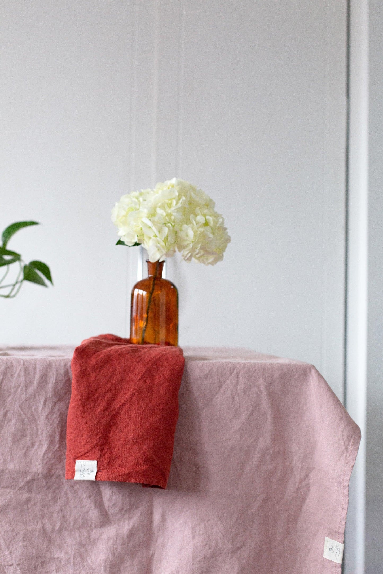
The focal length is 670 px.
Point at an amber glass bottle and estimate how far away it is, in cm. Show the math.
Pixel: (154, 309)
Edge pixels: (154, 344), (156, 261)
Apparent size = √((156 − 154)² + (344 − 261)²) = 83 px
Actual size ≈ 14.0 cm
Distance from the camera = focal length × actual size ÷ apparent size = 670 × 14.0 ÷ 83 = 113.0 cm
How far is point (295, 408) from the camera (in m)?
1.015
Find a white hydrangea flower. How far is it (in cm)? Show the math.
Pixel: (172, 222)
Edge pixels: (114, 207), (229, 238)
Apparent size = √((229 − 114)² + (238 − 207)²) = 119 px
Actual size ≈ 19.1 cm
Distance from the camera = focal length × actual size ÷ apparent size = 670 × 19.1 ÷ 119 = 107.5 cm
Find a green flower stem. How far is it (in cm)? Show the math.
Pixel: (149, 303)
Edge pixels: (141, 344), (158, 261)
Apparent size = √((158 − 141)² + (344 − 261)²) = 85 px
Actual size ≈ 14.3 cm
Distance from the camera = focal length × actual size ÷ apparent size = 670 × 14.3 ÷ 85 = 112.7 cm
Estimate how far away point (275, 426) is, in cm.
100.8
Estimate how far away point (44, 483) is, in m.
0.983
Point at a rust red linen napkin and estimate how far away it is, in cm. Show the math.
Pixel: (124, 409)
Edge pixels: (122, 481), (126, 339)
Apparent size = √((126 − 122)² + (481 − 339)²) = 142 px
Actual size ≈ 20.5 cm
Distance from the camera = focal length × actual size ÷ apparent size = 670 × 20.5 ÷ 142 = 96.7 cm
